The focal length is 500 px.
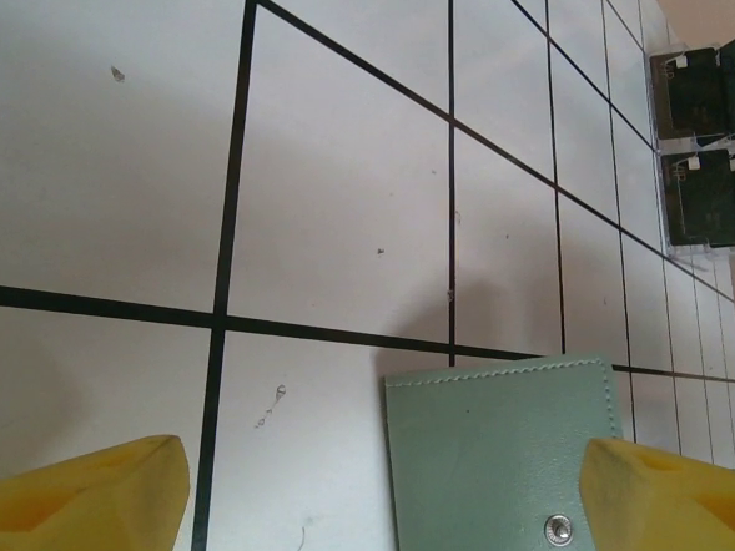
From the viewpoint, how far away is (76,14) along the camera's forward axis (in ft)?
0.377

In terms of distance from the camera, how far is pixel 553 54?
12.06 inches

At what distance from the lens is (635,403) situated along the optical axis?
329 mm

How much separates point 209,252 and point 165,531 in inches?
2.65

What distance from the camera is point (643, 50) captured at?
0.459 metres

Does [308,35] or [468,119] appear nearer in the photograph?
[308,35]

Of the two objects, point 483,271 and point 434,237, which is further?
point 483,271

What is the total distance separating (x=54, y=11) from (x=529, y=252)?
0.697 feet

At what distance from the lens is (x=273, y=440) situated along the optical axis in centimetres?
13.5

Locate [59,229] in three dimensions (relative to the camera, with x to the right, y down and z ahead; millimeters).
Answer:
(-66, -10, 106)

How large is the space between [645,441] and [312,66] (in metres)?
0.326

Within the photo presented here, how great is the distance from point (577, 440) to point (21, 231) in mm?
156

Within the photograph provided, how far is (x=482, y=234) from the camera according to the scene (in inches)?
8.74

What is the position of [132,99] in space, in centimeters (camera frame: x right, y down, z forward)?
(-5.7, -4.3, 12.1)

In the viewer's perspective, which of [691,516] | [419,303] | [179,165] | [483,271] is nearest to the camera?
[691,516]

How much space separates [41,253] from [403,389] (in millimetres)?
109

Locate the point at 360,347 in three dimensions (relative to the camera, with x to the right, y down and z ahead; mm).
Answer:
(-2, 24, 162)

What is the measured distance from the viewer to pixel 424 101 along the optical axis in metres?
0.205

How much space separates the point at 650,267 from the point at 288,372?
0.354 meters

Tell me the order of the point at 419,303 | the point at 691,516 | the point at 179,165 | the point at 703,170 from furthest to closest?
the point at 703,170 > the point at 419,303 > the point at 179,165 > the point at 691,516

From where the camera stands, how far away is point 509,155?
0.250 m

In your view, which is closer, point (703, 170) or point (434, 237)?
point (434, 237)

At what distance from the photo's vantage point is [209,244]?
0.426 feet
